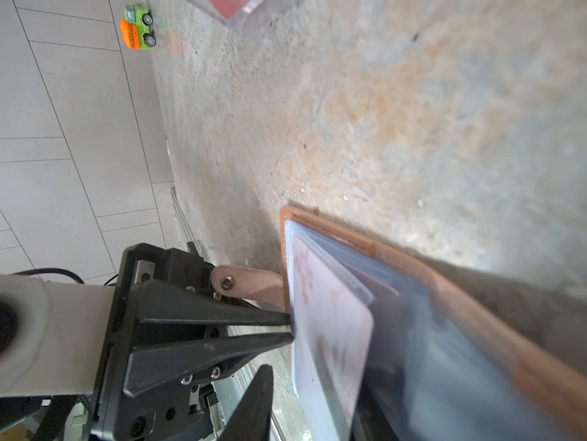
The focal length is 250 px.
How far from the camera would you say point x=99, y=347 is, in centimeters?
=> About 13.0 centimeters.
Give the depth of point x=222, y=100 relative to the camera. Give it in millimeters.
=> About 179 millimeters.
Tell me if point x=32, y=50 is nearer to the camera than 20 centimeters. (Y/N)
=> N.
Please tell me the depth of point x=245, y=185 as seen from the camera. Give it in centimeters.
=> About 17.2 centimeters.
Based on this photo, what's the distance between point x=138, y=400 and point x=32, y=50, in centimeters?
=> About 59.3 centimeters.
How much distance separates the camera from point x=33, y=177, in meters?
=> About 0.511 meters.
